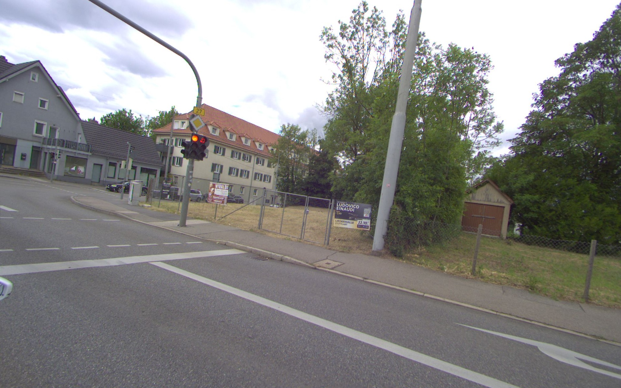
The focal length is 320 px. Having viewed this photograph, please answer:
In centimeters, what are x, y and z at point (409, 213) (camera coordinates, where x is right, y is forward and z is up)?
(299, 974, -32)

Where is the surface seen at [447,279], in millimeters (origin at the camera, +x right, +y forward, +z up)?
(3306, 7783, -1793)

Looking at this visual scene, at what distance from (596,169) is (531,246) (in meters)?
6.06

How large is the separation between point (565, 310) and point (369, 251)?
4.77m

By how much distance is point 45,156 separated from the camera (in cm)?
3615

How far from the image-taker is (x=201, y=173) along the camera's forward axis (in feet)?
164

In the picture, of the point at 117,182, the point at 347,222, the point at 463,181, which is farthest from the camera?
the point at 117,182

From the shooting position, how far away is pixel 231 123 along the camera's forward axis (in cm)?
5856

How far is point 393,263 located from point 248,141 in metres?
53.8

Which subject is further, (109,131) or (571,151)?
(109,131)

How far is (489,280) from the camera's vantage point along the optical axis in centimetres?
795

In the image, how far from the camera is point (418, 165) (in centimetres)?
1177

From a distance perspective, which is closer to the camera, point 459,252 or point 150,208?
point 459,252

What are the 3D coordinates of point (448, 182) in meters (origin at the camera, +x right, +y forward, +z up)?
(5.07, 11.86, 0.72)

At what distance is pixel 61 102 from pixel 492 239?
150ft

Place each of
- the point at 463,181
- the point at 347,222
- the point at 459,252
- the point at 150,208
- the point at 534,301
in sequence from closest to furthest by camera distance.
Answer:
the point at 534,301, the point at 347,222, the point at 459,252, the point at 463,181, the point at 150,208

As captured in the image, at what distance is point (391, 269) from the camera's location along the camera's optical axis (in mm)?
8108

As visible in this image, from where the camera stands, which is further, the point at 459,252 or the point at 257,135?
the point at 257,135

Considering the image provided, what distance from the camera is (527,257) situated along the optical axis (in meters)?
13.5

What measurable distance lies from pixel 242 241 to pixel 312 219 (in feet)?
29.5

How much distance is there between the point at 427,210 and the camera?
11151 mm

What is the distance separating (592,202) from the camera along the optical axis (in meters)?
20.5

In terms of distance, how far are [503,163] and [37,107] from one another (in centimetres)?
4683
